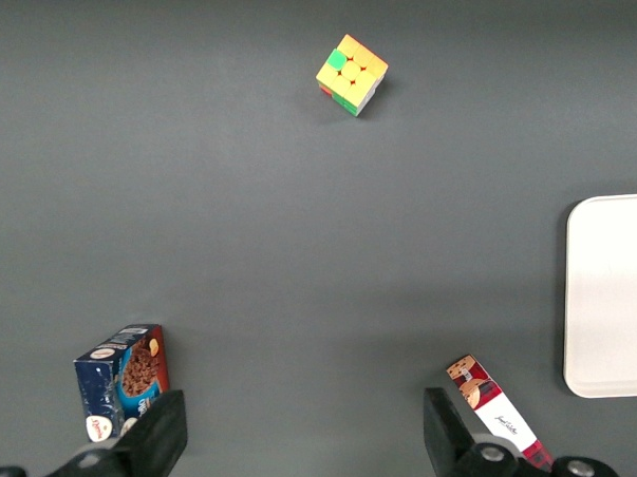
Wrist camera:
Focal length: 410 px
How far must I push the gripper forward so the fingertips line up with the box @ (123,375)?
About 280 mm.
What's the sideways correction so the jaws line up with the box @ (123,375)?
Left by 221 mm.
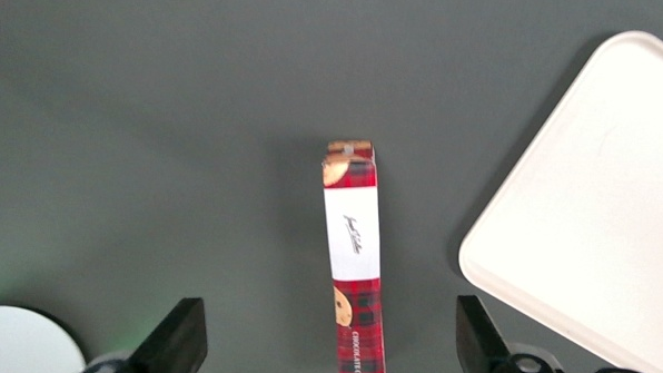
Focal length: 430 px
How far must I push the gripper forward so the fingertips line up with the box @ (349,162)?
About 162 mm.
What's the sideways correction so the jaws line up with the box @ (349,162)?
Right by 6 mm.
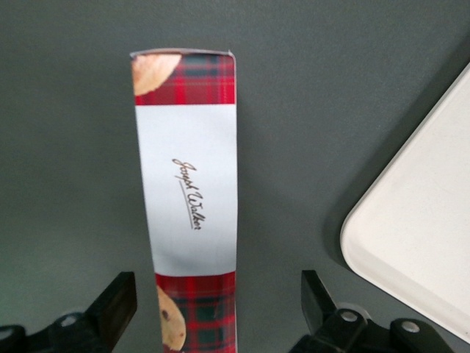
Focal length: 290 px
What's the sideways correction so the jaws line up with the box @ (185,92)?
Left by 7 mm.
